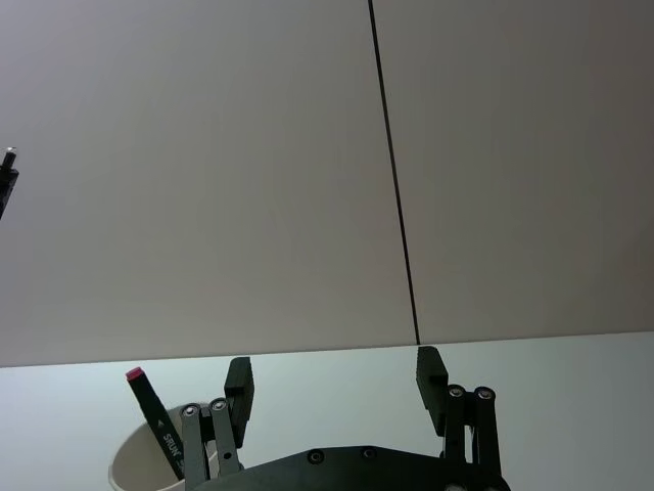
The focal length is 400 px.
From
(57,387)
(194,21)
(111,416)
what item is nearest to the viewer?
(194,21)

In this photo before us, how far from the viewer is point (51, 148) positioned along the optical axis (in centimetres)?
53.8

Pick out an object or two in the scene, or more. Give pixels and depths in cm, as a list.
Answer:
- white paper-cup pen holder [134,465]: 31.8 cm
- red cap [135,374]: 32.1 cm

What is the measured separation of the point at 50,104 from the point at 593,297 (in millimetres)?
724

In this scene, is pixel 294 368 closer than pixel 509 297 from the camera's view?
No

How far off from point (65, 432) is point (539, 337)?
2.081 feet

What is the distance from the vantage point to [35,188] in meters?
0.57

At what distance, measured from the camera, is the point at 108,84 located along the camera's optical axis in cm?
48.9

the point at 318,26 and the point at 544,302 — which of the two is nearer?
the point at 318,26

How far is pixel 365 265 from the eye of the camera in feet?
1.73

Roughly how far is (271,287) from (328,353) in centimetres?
12.6

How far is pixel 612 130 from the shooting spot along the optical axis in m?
0.41

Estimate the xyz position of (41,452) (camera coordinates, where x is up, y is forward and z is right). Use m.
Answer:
(-0.258, 0.498, -0.353)

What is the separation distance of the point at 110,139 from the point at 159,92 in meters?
0.10

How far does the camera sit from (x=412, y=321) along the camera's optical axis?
547 mm

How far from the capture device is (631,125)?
0.41 m

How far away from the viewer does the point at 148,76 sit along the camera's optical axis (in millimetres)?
476

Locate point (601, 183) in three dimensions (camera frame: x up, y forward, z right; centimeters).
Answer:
(6.8, 43.5, 30.2)
